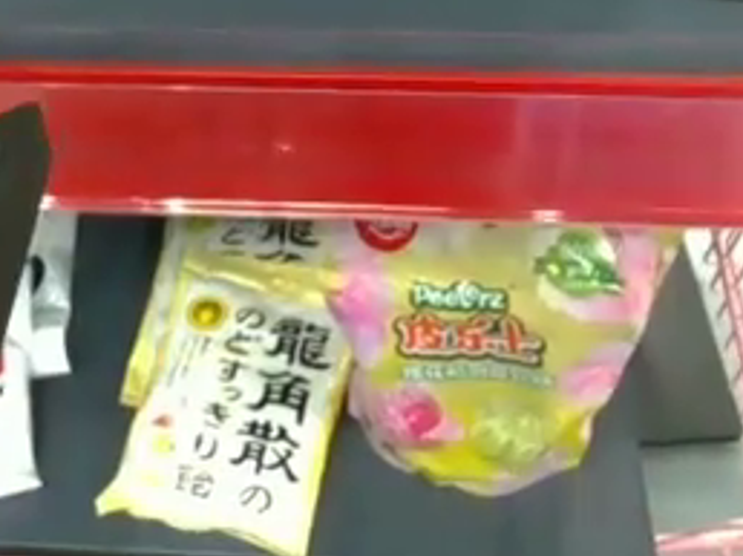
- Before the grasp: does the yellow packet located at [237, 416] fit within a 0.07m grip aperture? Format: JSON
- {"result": false}
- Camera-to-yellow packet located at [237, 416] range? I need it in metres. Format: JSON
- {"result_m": 0.587}
